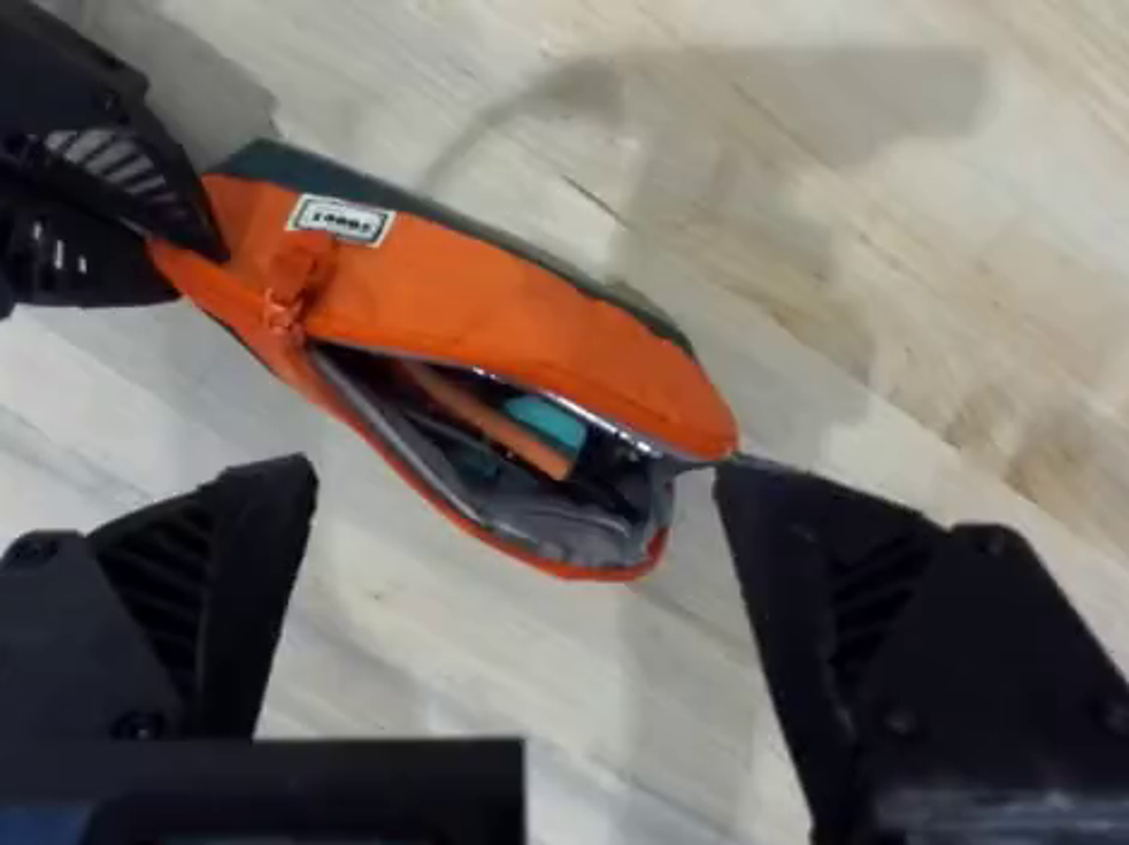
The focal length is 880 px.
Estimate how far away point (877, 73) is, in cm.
33.8
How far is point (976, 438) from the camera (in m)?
0.378
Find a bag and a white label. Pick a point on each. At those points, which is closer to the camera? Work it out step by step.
Bag: pixel (517, 382), depth: about 29.3 cm
White label: pixel (359, 224), depth: about 32.3 cm
Compare the depths: 29.3 < 32.3
Closer: bag
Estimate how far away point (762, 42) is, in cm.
33.7
